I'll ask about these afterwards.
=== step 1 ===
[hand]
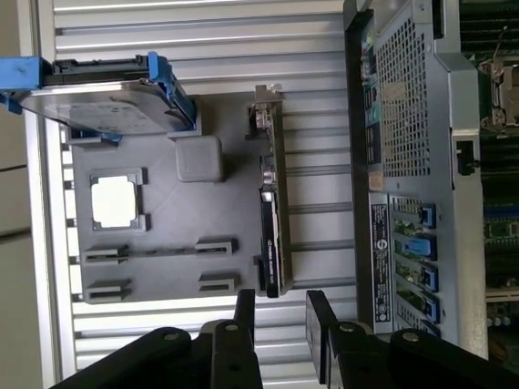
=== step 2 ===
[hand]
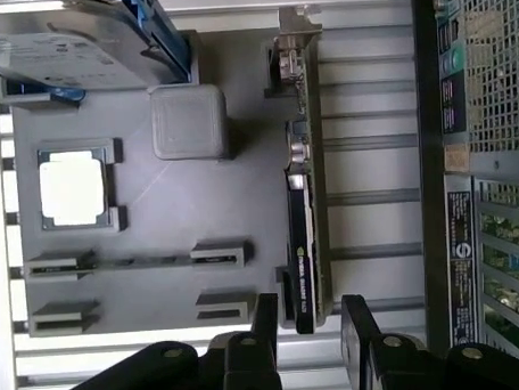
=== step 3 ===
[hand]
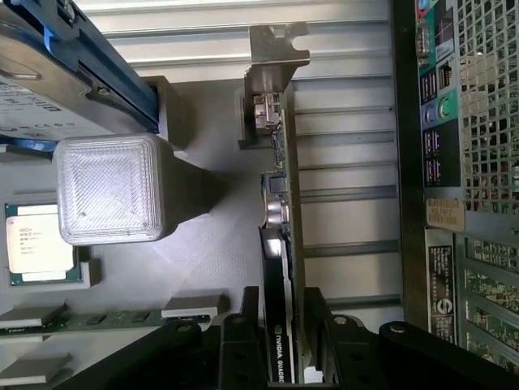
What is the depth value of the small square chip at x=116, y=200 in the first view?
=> 35.1 centimetres.
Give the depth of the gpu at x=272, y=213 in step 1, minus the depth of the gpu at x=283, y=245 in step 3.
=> 14.6 centimetres.
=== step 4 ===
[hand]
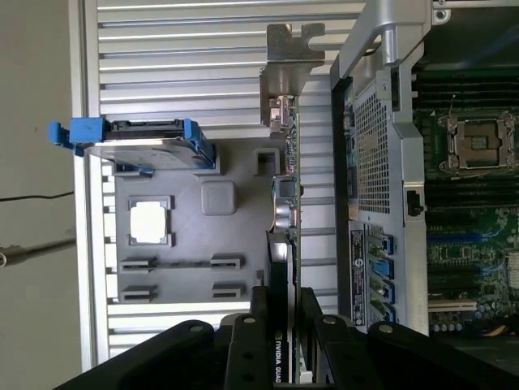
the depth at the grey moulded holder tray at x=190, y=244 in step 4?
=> 40.7 centimetres.
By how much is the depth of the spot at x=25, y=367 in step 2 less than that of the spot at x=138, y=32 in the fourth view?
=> 7.5 centimetres.
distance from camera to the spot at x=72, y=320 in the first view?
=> 37.7 centimetres.
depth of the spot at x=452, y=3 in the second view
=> 26.2 centimetres.
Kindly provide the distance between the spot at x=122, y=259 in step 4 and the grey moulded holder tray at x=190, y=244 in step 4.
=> 8.9 centimetres.
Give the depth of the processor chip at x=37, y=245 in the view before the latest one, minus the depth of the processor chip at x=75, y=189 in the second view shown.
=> -10.1 centimetres.
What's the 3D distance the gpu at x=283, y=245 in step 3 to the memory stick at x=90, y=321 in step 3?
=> 15.1 centimetres.
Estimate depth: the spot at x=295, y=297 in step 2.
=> 25.0 centimetres.
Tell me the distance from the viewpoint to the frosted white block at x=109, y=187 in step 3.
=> 8.3 centimetres.
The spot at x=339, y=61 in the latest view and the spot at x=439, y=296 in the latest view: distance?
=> 30.7 centimetres.
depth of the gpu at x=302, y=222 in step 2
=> 24.4 centimetres.
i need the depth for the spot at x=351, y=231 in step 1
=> 37.7 centimetres.
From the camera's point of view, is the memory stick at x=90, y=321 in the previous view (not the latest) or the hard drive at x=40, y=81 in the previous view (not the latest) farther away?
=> The memory stick.
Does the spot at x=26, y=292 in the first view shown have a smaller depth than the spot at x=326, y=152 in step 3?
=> Nope.
